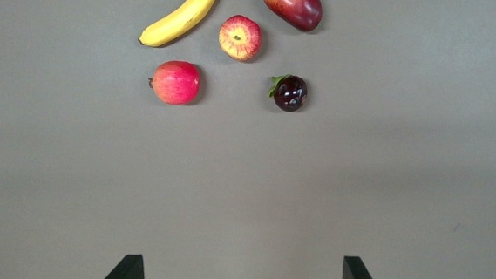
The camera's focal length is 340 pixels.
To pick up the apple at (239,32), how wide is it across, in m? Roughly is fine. 0.07 m
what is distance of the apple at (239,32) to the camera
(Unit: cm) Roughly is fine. 54 cm
